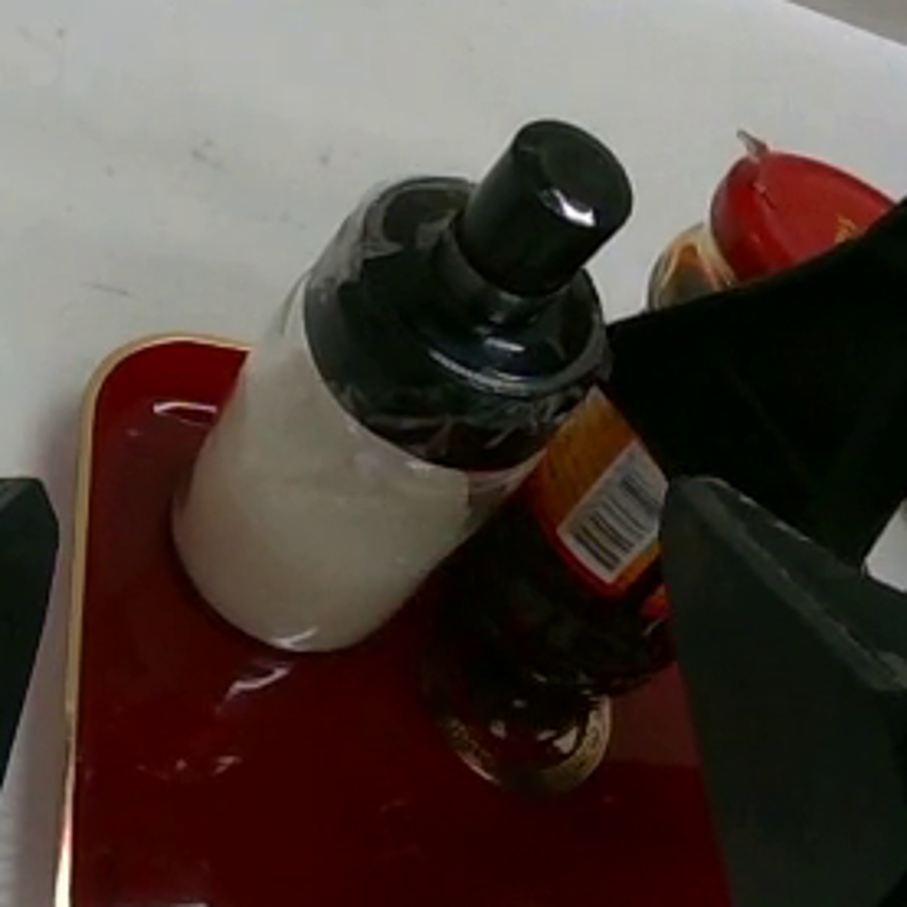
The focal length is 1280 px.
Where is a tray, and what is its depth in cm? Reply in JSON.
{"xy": [319, 902], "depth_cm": 27.5}
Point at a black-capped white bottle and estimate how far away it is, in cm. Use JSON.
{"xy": [371, 443], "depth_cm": 23.9}
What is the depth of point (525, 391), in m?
0.232
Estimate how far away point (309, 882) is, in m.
0.276
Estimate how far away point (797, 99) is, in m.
0.576
